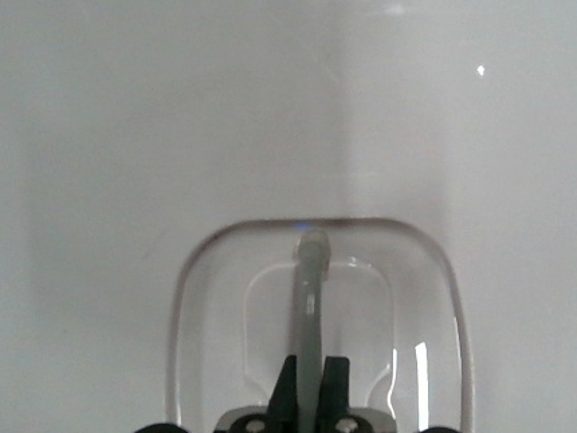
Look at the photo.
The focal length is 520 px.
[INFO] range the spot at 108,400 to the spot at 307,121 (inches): 4
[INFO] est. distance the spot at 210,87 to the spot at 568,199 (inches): 5
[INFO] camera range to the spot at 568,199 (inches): 6
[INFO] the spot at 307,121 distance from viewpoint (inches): 7
